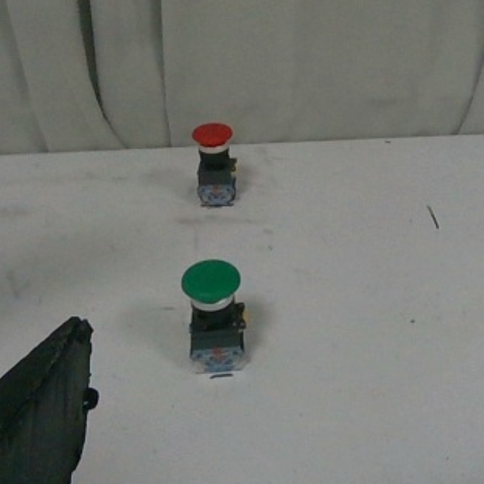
Which would a tape measure from the camera show a smaller reading for, the red button at (x=214, y=134) or the green button at (x=211, y=281)?
a) the green button
b) the red button
Answer: a
Plotting raw top-origin pixel (x, y) centers on a standard y-up chart, which point sits nearer the chart's bottom, the red button at (x=214, y=134) or the green button at (x=211, y=281)?
a) the green button
b) the red button
Answer: b
